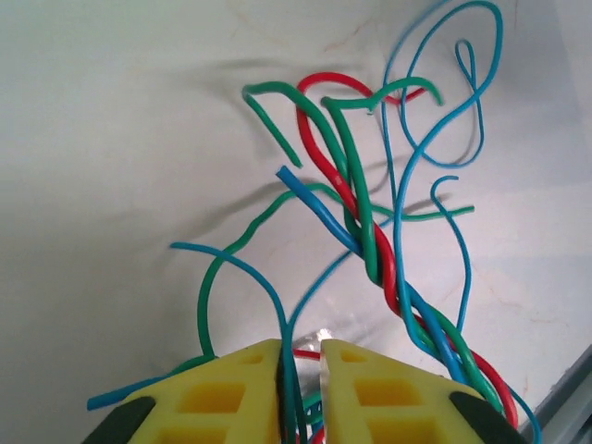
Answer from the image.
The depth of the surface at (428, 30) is 19.2 cm.
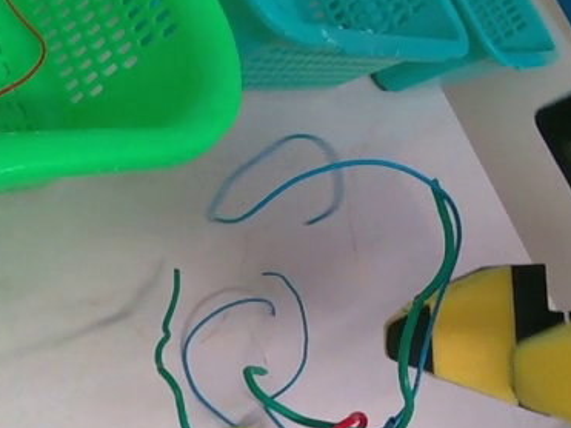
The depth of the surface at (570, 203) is 71.5 cm.
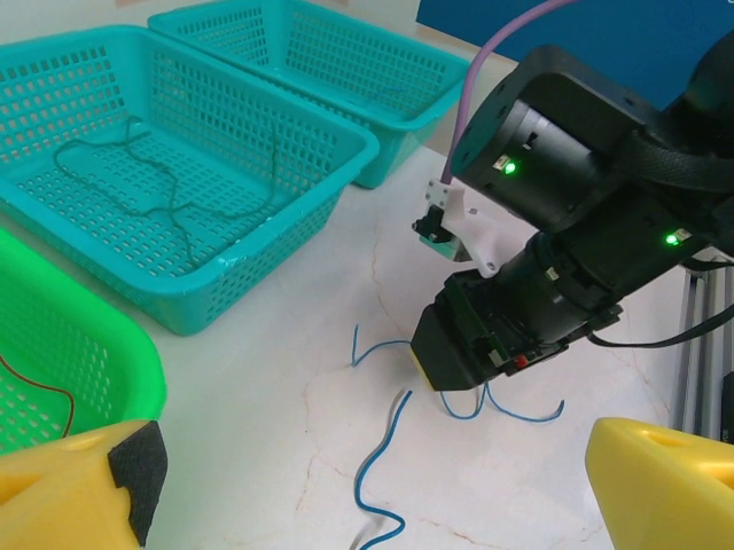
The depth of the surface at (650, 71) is 51.2 cm.
